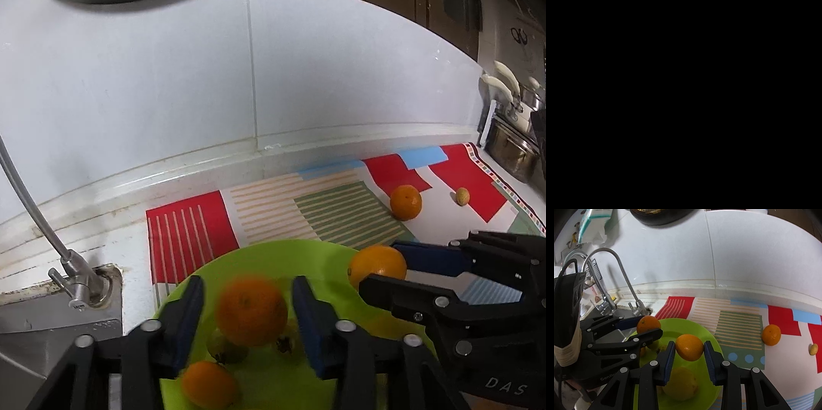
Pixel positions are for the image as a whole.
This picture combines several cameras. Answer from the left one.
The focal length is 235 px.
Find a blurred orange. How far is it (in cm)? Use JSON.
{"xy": [251, 310], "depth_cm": 9.6}
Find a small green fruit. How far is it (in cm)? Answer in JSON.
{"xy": [228, 348], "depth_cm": 13.0}
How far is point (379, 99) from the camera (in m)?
0.273
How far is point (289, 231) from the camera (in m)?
0.235
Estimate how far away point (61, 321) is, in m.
0.181
